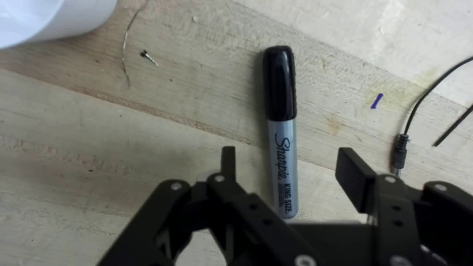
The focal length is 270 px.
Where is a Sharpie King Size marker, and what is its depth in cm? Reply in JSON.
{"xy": [282, 155], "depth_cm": 21.0}
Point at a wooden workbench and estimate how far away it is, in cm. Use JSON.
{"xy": [92, 206], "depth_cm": 21.6}
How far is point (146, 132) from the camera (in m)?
0.202
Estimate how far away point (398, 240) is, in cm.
7.8
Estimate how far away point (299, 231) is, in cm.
9.1
